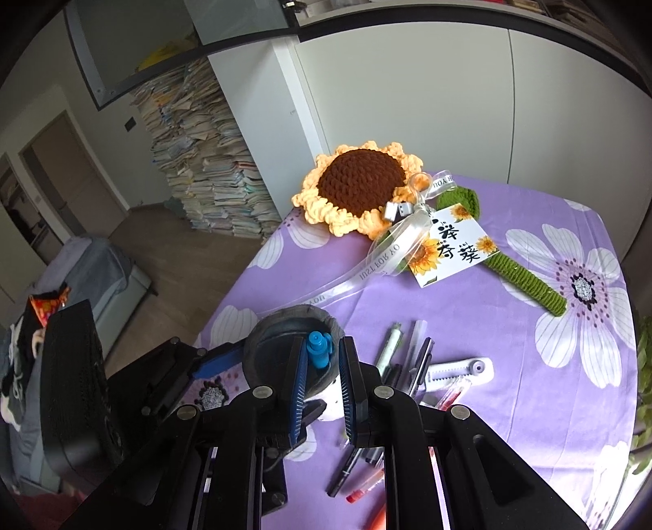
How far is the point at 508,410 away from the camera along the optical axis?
6.05 inches

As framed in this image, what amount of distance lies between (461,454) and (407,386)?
16.4 centimetres

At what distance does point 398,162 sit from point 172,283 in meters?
1.394

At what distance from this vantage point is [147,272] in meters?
1.465

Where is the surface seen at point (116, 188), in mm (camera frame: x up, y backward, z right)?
(1133, -2500, -2914)

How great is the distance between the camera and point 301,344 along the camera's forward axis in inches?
4.34

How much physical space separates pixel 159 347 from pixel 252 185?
0.979 meters

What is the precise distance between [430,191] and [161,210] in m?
2.661

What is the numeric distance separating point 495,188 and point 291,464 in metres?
0.483

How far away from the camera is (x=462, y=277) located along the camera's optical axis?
264 mm

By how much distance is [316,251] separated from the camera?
0.355 m

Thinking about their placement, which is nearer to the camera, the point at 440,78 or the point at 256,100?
the point at 440,78

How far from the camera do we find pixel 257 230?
1.254 metres

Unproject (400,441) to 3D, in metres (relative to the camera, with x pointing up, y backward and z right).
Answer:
(-0.047, -0.053, 0.020)

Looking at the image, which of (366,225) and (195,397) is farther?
(366,225)

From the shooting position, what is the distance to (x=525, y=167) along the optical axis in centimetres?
45.4

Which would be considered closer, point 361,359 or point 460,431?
point 460,431

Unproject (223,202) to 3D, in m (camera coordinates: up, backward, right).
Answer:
(0.319, -1.164, -0.512)

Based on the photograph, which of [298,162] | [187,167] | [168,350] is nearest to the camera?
[168,350]

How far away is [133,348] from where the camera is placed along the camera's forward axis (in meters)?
1.012

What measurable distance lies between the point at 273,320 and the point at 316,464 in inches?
5.54

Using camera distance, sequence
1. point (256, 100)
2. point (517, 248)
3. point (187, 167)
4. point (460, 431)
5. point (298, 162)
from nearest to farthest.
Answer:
point (460, 431) < point (517, 248) < point (256, 100) < point (298, 162) < point (187, 167)

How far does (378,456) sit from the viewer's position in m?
0.162
